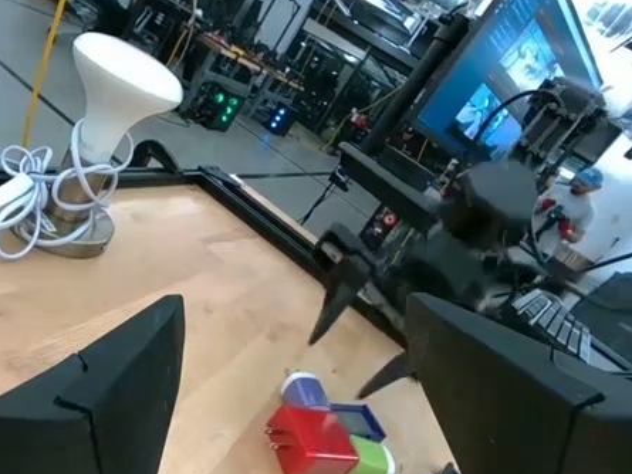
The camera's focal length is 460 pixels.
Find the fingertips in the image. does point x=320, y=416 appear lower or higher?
lower
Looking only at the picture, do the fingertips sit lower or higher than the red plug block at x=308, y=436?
higher
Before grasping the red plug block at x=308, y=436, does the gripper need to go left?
no
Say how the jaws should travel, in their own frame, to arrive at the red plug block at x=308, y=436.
right by 3.1 cm / down by 19.7 cm / forward by 16.2 cm
